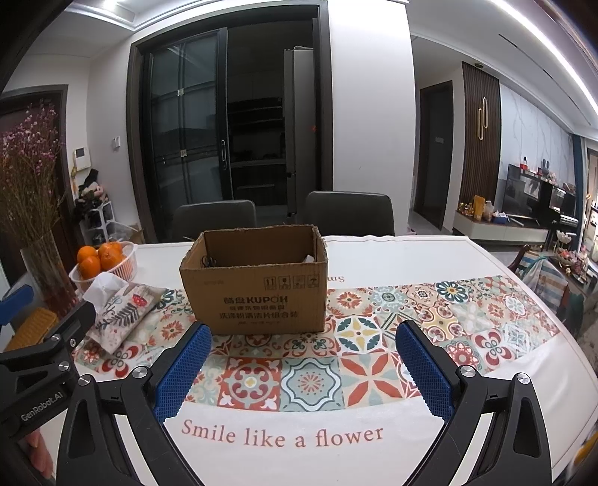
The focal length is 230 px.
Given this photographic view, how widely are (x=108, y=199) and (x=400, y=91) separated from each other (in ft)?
8.106

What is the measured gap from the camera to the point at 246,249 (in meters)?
0.467

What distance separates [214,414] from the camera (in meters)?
0.253

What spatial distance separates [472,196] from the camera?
7.295ft

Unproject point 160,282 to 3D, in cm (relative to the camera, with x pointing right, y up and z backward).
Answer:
(-39.1, -7.0, -54.9)

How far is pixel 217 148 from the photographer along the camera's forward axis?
1441 millimetres

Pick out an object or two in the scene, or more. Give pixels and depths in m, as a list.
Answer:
- open KUPOH cardboard box [258,294]: 0.348 m
- floral tissue pouch [120,318]: 0.346 m

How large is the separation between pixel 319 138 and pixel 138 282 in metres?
1.397

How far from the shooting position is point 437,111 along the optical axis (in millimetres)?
2360

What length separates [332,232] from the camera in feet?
3.061

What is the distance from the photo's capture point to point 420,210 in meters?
3.385

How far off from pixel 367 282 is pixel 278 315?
260mm

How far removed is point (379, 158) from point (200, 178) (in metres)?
1.312

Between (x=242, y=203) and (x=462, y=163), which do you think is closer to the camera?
(x=242, y=203)

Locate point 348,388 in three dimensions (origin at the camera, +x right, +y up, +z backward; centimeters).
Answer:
(6.8, -19.4, -29.6)

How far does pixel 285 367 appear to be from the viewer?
337 millimetres

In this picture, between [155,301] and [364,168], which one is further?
[364,168]
